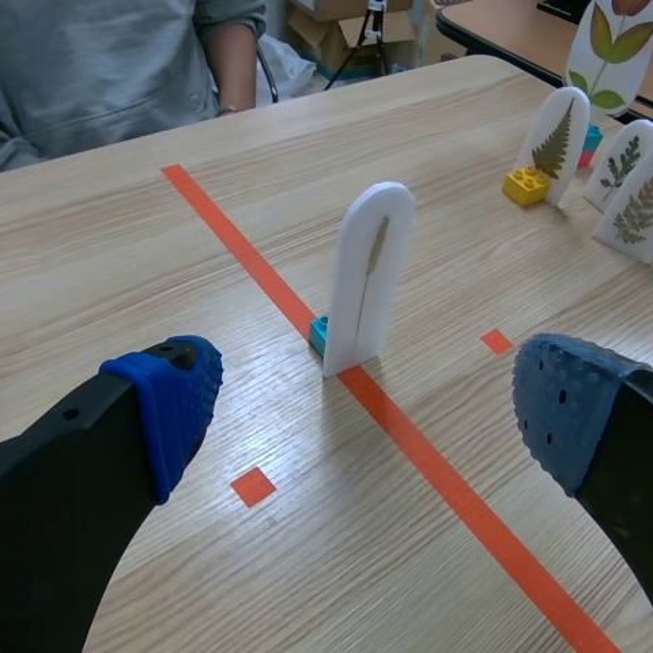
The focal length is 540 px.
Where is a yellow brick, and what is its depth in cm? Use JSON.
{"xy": [528, 184], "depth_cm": 52.5}
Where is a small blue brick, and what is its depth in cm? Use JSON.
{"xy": [316, 333], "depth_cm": 38.4}
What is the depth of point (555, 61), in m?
0.786
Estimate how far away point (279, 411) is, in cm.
35.7
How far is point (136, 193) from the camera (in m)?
0.492
